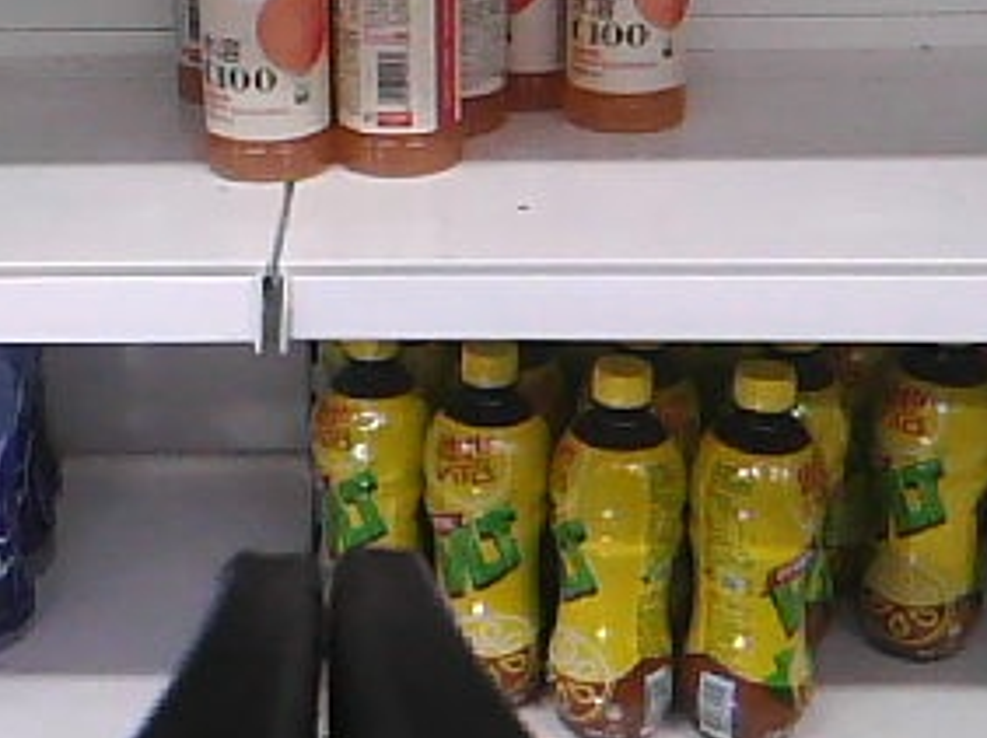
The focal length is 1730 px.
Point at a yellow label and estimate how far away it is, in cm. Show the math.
Location: (365, 438)
Endpoints: (316, 475), (421, 475)
Size in the image = 421 - 316 = 105 px
Physical size ≈ 5.7 cm
Depth = focal length * physical size / size in the image = 1730 * 5.7 / 105 = 93.9 cm
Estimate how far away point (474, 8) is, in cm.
87.9
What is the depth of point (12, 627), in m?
1.005
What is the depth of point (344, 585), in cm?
11.2
